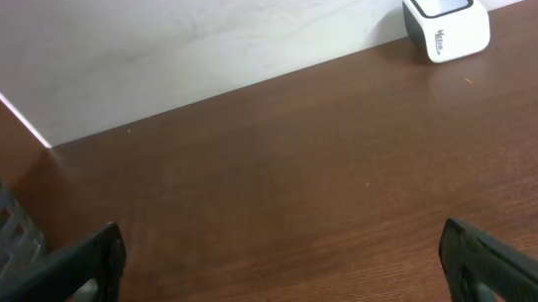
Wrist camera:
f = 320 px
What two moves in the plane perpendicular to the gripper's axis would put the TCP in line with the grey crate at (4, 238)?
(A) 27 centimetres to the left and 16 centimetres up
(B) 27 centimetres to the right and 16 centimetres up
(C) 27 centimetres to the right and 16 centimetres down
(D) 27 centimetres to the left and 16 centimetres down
D
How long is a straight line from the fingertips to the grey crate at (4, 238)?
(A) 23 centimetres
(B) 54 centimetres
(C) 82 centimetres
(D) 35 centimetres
D
